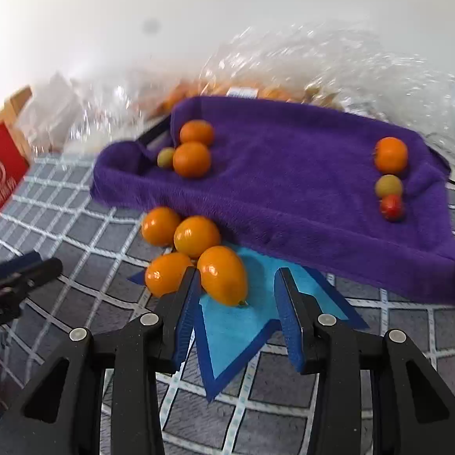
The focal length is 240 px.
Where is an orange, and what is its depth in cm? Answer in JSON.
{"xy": [197, 233], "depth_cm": 16.4}
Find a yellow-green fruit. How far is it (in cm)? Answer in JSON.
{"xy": [389, 185], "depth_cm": 18.6}
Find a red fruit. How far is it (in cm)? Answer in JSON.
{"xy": [391, 206], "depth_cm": 17.2}
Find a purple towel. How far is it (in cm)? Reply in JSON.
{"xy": [287, 188], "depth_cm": 22.0}
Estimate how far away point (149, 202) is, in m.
0.201
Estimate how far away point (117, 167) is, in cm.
22.9
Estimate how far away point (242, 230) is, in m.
0.172
